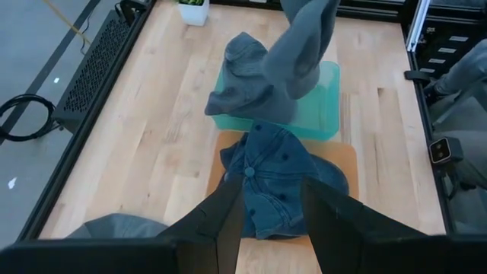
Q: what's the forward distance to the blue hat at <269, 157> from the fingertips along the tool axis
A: 27.0 cm from the fingertips.
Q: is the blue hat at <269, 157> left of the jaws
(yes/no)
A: no
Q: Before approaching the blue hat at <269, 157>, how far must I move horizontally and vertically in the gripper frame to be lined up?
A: Move the gripper 2.8 cm right and 10.8 cm down.
